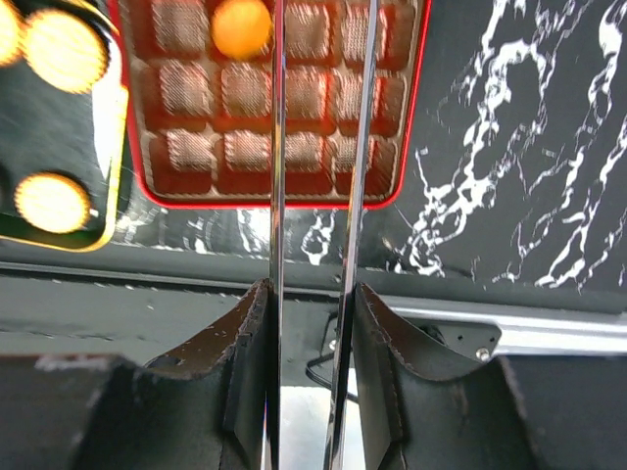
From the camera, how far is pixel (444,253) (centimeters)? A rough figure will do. approximately 38 centimetres
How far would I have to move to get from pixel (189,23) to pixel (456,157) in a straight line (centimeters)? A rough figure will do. approximately 23 centimetres
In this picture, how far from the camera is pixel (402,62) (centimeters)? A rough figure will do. approximately 25 centimetres
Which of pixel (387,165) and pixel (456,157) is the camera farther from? pixel (456,157)
